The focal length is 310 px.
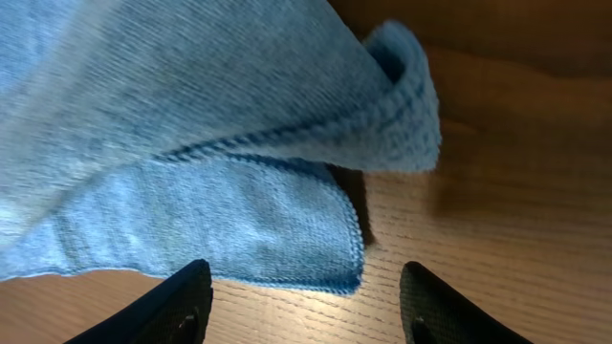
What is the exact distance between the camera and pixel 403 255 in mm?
118

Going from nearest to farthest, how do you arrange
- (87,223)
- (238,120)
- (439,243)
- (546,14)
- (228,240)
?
1. (238,120)
2. (546,14)
3. (439,243)
4. (228,240)
5. (87,223)

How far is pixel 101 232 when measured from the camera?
6.27 inches

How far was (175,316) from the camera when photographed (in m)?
0.078

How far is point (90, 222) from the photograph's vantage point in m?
0.161

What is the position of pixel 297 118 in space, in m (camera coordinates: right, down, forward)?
(-0.001, -0.011, 0.066)

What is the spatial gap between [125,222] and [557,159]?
17.8cm

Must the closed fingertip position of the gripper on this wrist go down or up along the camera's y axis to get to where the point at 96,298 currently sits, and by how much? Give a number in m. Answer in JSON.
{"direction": "down", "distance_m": 0.042}

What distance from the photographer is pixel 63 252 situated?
0.170 m

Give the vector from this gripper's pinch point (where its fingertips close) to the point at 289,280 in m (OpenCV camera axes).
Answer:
(-0.006, 0.011, 0.036)

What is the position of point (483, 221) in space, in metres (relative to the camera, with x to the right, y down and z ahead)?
(0.062, 0.017, 0.106)

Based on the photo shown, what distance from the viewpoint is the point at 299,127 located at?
0.066 m

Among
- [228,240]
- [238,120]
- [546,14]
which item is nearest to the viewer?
[238,120]

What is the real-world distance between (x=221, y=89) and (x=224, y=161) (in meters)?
0.066

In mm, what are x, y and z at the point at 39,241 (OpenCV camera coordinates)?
(-151, 40, 175)

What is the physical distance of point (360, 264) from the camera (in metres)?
0.116

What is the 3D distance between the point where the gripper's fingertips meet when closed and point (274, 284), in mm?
43

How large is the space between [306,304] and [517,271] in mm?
83

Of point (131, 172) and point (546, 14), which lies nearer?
point (546, 14)

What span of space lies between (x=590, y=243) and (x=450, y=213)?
42 millimetres

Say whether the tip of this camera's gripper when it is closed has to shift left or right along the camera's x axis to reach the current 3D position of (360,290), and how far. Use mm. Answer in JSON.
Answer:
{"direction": "right", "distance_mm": 24}

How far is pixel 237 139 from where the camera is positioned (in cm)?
6.7

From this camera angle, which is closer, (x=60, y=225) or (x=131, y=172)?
(x=131, y=172)

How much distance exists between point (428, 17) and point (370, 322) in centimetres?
11.8

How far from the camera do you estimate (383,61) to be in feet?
0.262

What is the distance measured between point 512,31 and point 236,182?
10.6 centimetres

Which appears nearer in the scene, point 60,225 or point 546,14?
point 546,14
